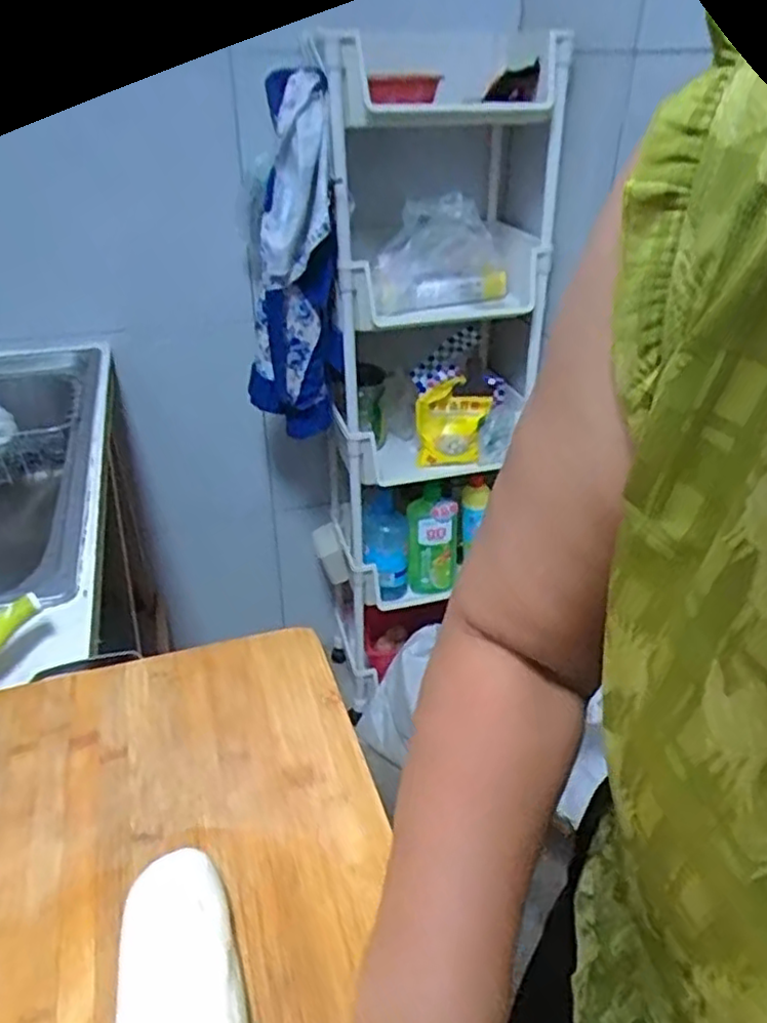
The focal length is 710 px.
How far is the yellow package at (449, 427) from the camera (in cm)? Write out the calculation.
Opposite edges: (456, 377), (456, 465)
Physical size ≈ 15.8 cm
Size in pixels = 465 - 377 = 88 px
Depth = focal length × physical size / size in pixels = 710 × 15.8 / 88 = 127.5 cm
